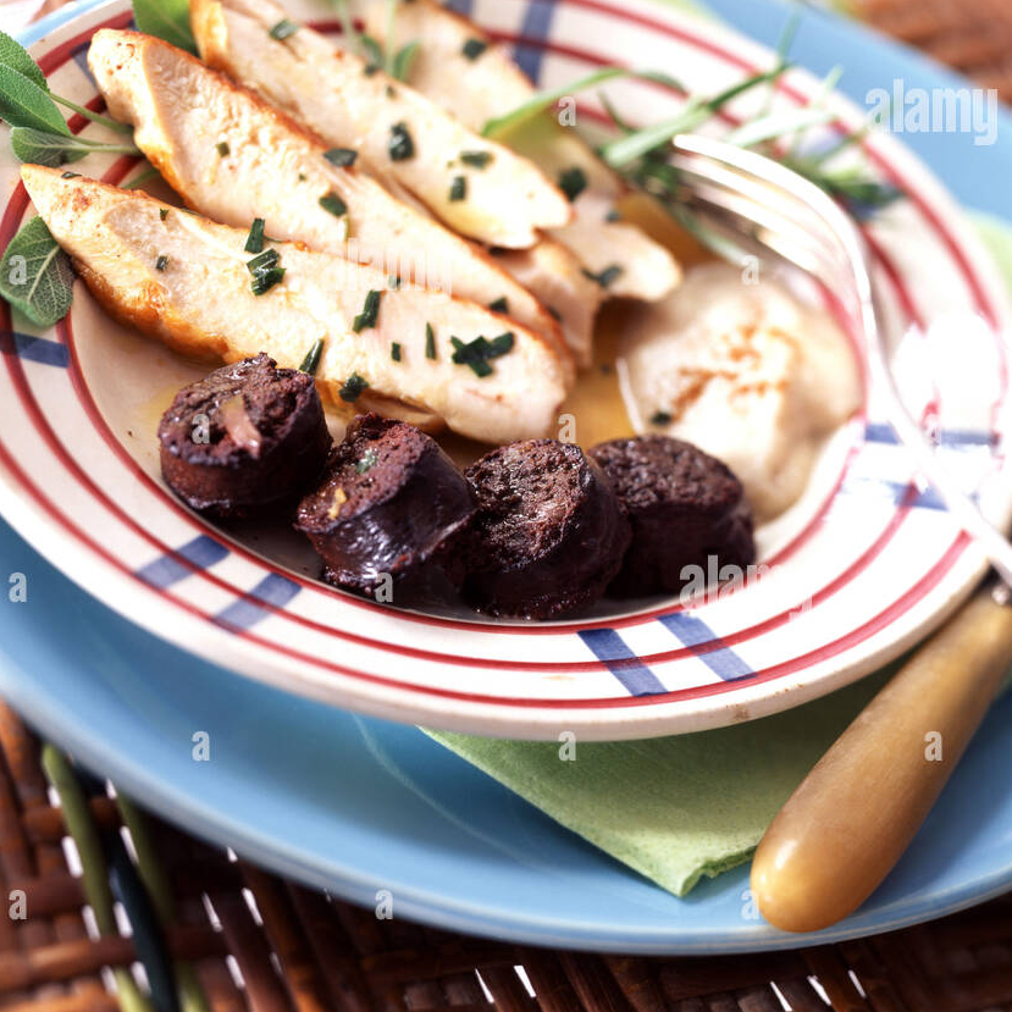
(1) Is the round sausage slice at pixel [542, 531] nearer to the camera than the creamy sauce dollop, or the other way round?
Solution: round sausage slice
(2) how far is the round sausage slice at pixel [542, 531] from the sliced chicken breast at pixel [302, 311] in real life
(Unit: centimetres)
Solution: 7.7
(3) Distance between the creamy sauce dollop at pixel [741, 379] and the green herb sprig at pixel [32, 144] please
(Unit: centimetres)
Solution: 18.3
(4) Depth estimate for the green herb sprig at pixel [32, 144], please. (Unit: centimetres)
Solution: 51.7
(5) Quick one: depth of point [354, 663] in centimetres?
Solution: 45.9
